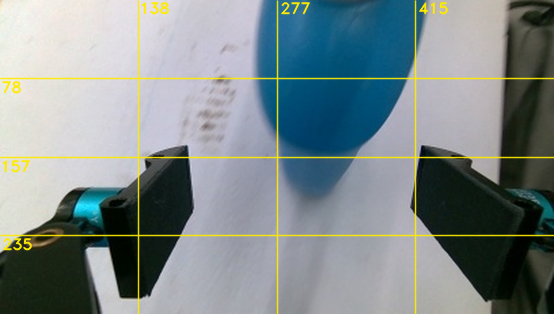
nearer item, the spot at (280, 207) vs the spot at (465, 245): the spot at (465, 245)
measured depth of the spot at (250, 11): 29 centimeters
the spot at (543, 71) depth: 28 centimeters
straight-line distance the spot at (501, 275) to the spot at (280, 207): 18 centimeters
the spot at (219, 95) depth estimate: 27 centimeters
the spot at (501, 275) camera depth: 7 centimeters
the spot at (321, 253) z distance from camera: 23 centimeters
